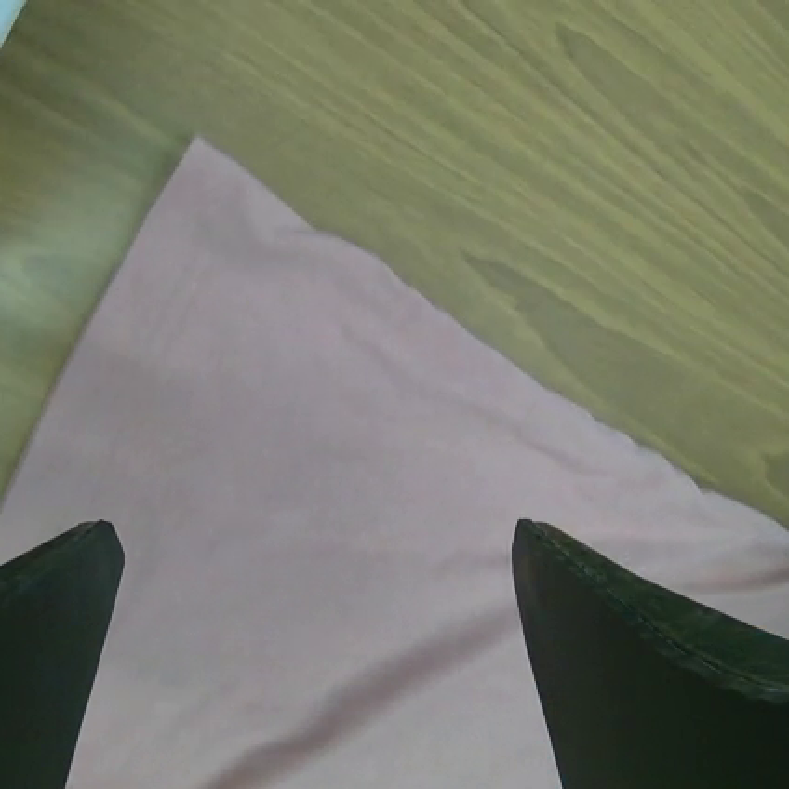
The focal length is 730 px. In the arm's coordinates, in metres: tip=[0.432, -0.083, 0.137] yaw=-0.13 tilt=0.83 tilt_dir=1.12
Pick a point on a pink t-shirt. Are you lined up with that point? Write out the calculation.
Pink t-shirt: at (315, 464)
Where the gripper would land if it went straight down: (217, 465)
Gap right in the image ≈ 0.036 m
Gap up in the image ≈ -0.001 m
Image right, in the arm's axes = (cos(yaw), sin(yaw)) = (cos(-0.13), sin(-0.13)) = (0.992, -0.130)
Image up, in the arm's axes = (-sin(yaw), cos(yaw)) = (0.130, 0.992)
Move = gap right · image right + gap up · image up = 0.036 · (0.992, -0.130) + (-0.001) · (0.130, 0.992) = (0.036, -0.006) m
Goal = tip + move = (0.432, -0.083) + (0.036, -0.006) = (0.468, -0.089) m
Distance to move = √(0.036² + (-0.006)²) = 0.036 m
Lined up (within 0.02 m)? 0.036 ≥ 0.02, so no
